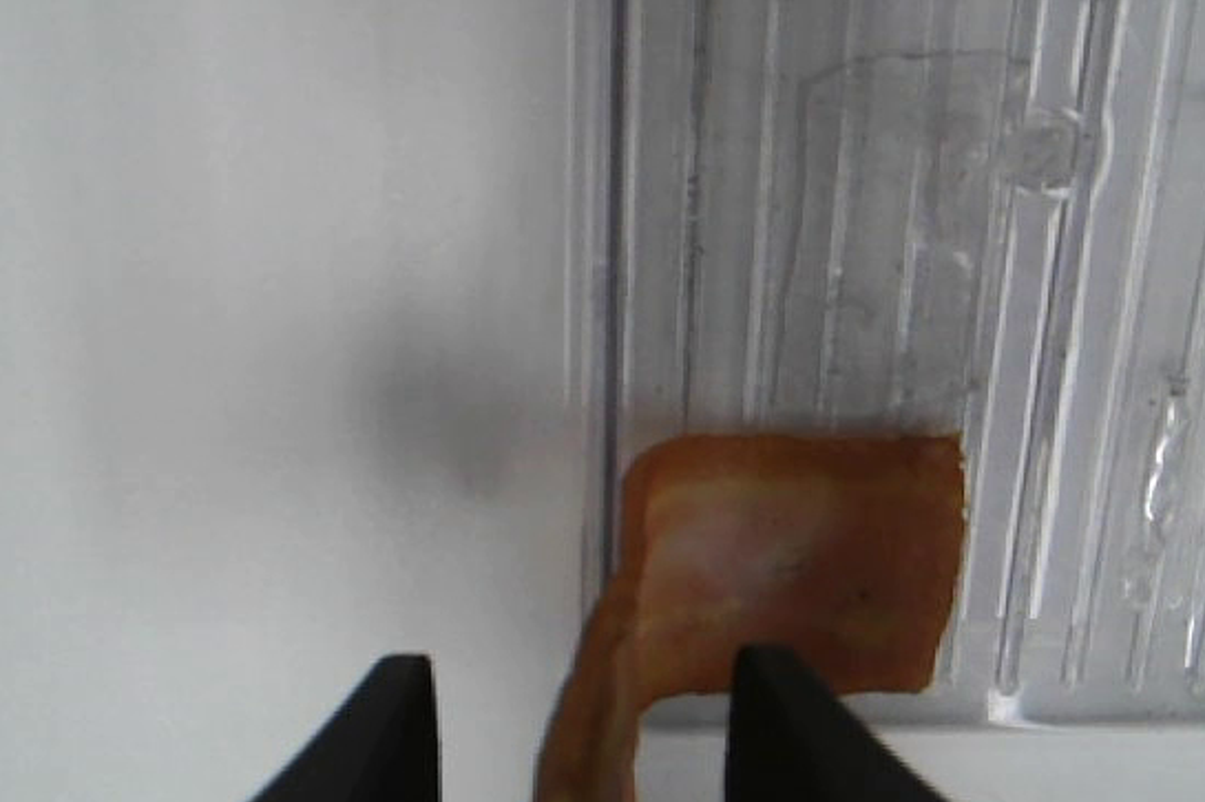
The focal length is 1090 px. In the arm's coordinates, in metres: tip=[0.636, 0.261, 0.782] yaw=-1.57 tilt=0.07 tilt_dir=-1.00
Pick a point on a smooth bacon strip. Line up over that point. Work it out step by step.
Smooth bacon strip: at (814, 546)
Spot straight below the gripper: (576, 728)
Gap right in the picture ≈ 0.039 m
Gap up in the picture ≈ 0.001 m
Picture right, in the arm's axes = (cos(yaw), sin(yaw)) = (cos(-1.57), sin(-1.57)) = (0.001, -1.000)
Picture up, in the arm's axes = (-sin(yaw), cos(yaw)) = (1.000, 0.001)
Move = gap right × picture right + gap up × picture up = 0.039 × (0.001, -1.000) + 0.001 × (1.000, 0.001) = (0.001, -0.039) m
Target = tip + move = (0.636, 0.261) + (0.001, -0.039) = (0.637, 0.222) m
Distance to move = √(0.001² + (-0.039)²) = 0.039 m
Lined up before the move (within 0.02 m)? 0.039 ≥ 0.02, so no
